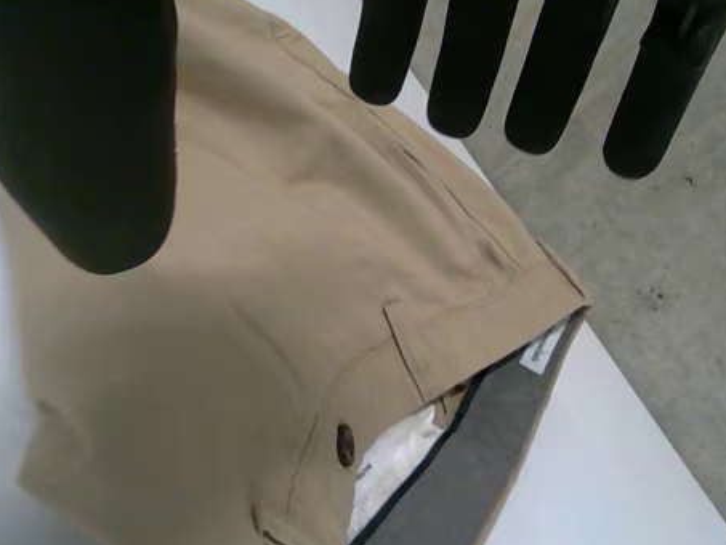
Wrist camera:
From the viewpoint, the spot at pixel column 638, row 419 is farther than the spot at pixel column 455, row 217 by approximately 18.2 centimeters.
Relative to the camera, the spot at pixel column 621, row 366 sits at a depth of 64.5 centimeters.
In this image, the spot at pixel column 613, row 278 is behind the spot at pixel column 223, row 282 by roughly 35.2 centimeters.
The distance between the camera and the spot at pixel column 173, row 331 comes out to 26.2 centimeters.
